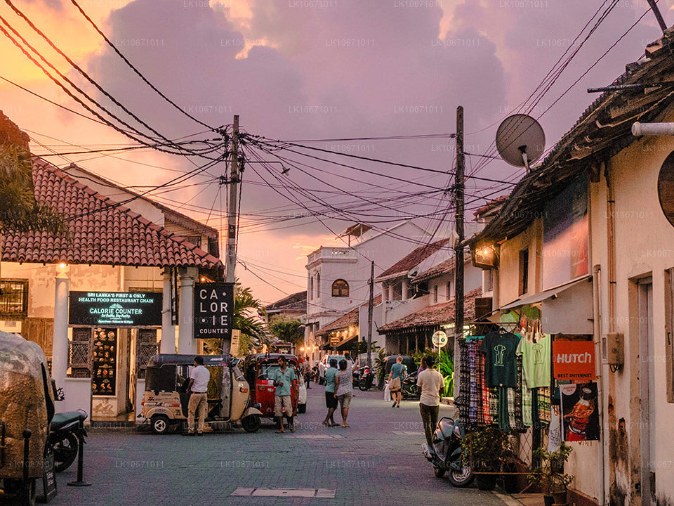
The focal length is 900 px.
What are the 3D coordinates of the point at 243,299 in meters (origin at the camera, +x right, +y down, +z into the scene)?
(-3.78, 1.88, 35.99)

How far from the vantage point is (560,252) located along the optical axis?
44.2 ft

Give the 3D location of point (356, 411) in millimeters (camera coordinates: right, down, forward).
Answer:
(702, 5782, 32756)

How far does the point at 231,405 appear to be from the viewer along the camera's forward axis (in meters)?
23.6

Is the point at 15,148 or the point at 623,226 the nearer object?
the point at 623,226

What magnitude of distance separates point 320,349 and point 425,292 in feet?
84.5

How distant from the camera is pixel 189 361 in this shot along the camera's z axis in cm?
2266

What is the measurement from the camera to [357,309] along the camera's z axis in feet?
219

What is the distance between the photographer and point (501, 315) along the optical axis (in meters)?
15.5

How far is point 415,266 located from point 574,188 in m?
43.1

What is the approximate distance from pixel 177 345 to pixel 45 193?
582cm

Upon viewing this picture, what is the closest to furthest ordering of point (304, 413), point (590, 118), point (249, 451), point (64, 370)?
point (590, 118) < point (249, 451) < point (64, 370) < point (304, 413)

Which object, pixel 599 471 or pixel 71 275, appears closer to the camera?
pixel 599 471

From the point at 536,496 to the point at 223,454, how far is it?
277 inches

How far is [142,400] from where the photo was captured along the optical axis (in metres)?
22.8

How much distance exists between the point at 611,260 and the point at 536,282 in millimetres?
4731

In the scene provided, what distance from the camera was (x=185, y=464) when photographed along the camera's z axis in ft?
52.5

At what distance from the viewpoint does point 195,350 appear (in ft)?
86.6

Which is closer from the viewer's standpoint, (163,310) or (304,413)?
(163,310)

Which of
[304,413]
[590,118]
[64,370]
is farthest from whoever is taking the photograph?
[304,413]

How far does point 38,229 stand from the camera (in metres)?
14.2

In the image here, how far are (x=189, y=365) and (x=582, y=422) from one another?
13.6 metres

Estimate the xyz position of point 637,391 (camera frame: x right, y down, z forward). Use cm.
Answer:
(334, 154, 1008)
